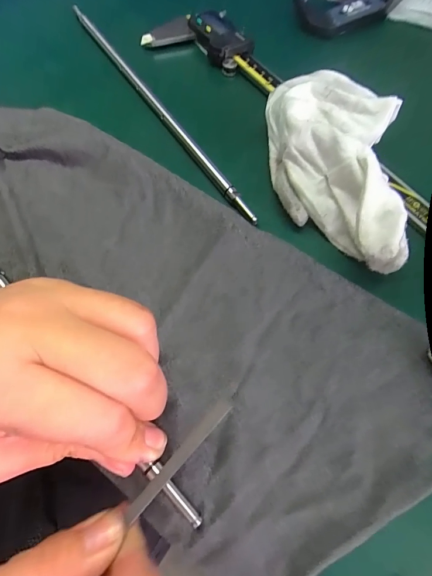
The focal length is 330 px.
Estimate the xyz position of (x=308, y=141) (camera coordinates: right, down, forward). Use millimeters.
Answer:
(50, -79, 181)

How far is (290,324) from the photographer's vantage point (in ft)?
0.537

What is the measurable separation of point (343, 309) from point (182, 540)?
0.122 meters

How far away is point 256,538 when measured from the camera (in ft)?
0.407

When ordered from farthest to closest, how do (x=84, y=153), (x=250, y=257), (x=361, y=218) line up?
(x=84, y=153) > (x=250, y=257) > (x=361, y=218)

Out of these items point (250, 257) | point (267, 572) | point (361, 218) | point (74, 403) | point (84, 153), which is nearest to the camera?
point (74, 403)

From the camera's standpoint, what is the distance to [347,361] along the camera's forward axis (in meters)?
0.155

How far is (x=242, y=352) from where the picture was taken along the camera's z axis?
156 mm

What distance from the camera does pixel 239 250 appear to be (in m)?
0.176

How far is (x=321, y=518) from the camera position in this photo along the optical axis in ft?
0.418

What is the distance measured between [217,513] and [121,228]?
14.5cm

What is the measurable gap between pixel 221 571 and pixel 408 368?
0.376ft

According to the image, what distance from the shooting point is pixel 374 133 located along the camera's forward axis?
19.9 cm

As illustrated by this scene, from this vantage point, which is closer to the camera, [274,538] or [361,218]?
[274,538]

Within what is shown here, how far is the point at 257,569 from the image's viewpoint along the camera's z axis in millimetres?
122

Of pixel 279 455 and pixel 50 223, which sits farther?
pixel 50 223

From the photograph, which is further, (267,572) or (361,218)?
(361,218)

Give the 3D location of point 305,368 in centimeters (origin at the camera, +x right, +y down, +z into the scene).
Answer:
(4.1, 3.7, 15.3)

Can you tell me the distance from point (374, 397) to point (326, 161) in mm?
122

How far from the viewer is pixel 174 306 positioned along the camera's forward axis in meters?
0.167

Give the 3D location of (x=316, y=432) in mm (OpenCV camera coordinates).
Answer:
(42, 61, 141)

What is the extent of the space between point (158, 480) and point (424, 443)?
11.0 centimetres

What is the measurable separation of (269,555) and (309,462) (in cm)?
3.6
